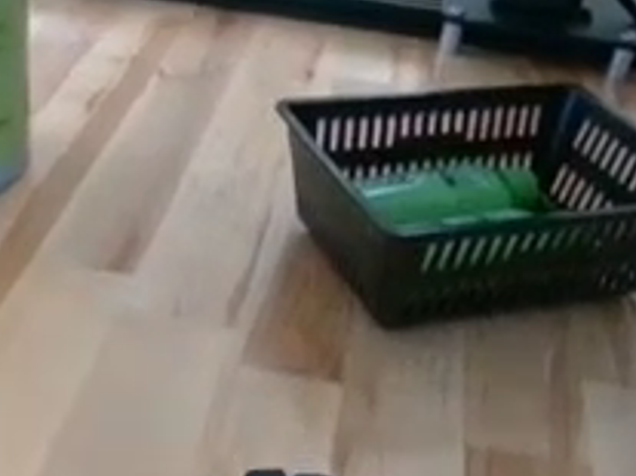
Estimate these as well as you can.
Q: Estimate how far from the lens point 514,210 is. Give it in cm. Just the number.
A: 44.6
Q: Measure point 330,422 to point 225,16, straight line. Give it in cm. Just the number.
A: 40.5
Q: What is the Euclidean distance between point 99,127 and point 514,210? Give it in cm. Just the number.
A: 21.6
